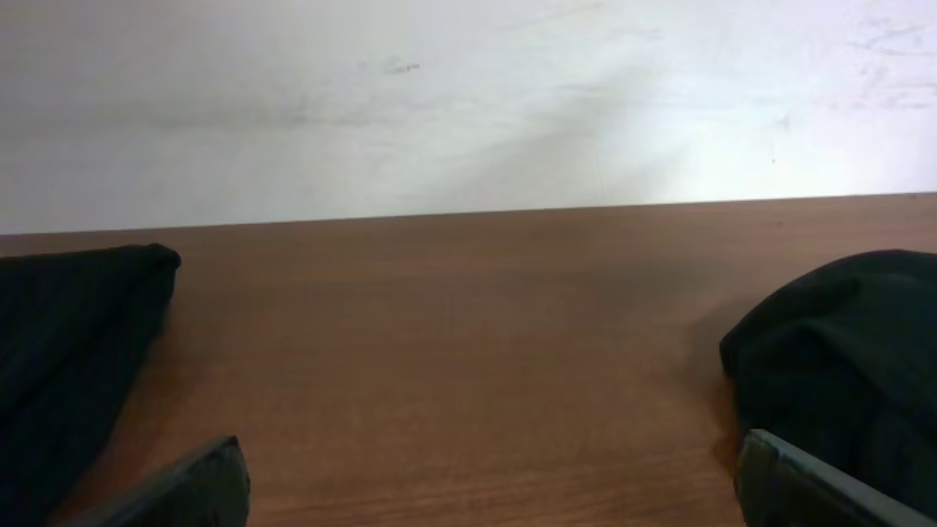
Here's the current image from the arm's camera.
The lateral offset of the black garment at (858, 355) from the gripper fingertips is 193 millimeters right.
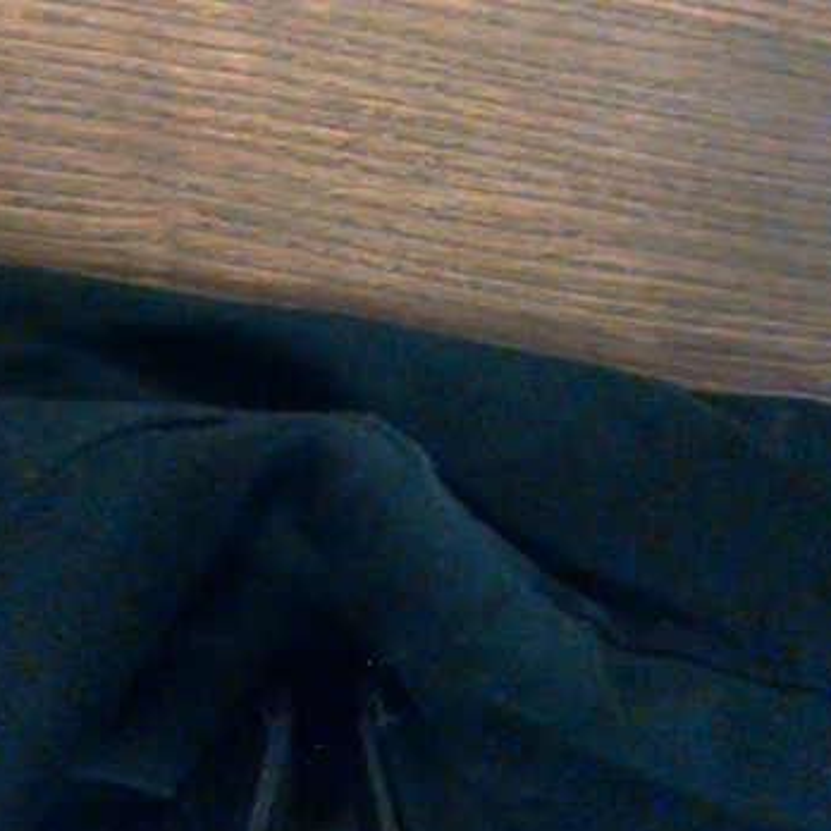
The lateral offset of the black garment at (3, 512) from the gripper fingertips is 40 millimeters left.
